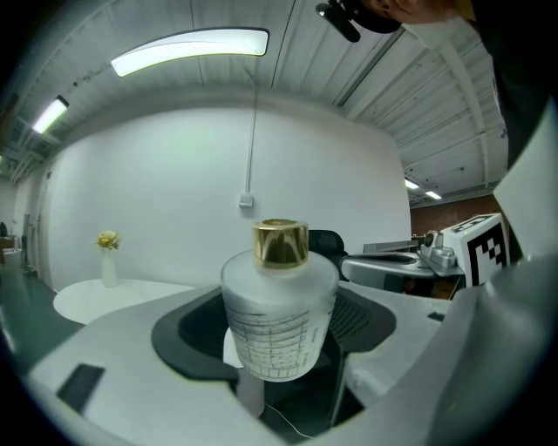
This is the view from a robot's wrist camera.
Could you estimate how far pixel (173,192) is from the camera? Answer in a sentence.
The z-distance from the camera to pixel (173,192) is 24.4 inches.

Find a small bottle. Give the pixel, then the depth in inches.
(279,314), 2.1 inches

